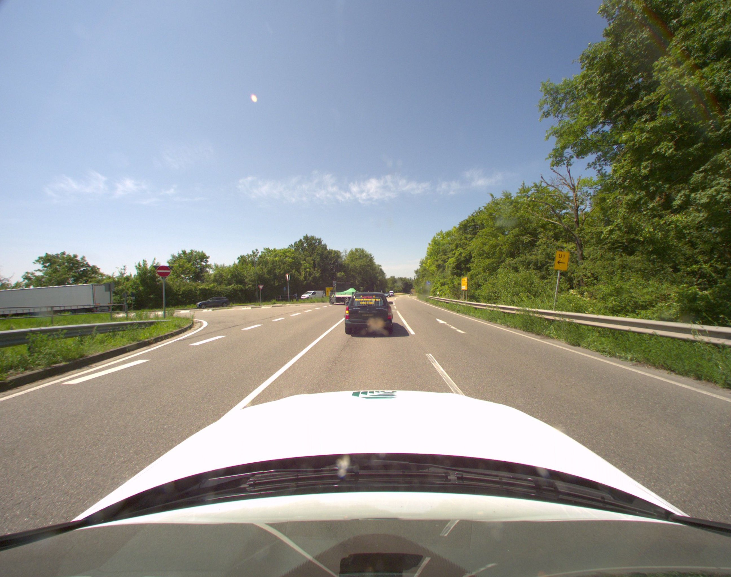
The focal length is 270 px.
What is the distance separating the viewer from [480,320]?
1325cm

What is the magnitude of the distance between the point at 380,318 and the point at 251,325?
20.7ft

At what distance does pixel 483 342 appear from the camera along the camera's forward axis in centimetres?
763

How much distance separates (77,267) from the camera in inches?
1804

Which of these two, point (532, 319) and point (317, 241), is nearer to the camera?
point (532, 319)

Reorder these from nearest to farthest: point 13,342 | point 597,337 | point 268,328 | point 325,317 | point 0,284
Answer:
point 13,342 → point 597,337 → point 268,328 → point 325,317 → point 0,284

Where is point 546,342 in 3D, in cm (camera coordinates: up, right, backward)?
(-151, 481, -748)

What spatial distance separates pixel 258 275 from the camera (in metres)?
48.9

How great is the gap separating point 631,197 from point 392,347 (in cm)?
703

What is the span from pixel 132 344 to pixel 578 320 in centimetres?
1216

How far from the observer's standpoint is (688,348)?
488cm

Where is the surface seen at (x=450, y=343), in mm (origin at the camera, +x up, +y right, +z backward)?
(-1555, 2234, -7639)

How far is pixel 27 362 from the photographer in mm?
5113

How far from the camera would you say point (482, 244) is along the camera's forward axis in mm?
21769

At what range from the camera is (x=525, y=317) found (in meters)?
9.45

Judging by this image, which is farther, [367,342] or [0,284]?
[0,284]

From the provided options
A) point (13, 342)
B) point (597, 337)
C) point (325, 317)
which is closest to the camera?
point (13, 342)

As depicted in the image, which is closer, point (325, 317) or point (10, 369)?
point (10, 369)

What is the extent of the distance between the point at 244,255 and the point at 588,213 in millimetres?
53937

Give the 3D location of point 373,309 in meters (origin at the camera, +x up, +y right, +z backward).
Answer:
(-0.72, 0.08, -8.84)

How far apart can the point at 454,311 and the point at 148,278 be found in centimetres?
4387

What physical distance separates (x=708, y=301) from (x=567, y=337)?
376 cm

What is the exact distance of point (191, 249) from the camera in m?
50.3
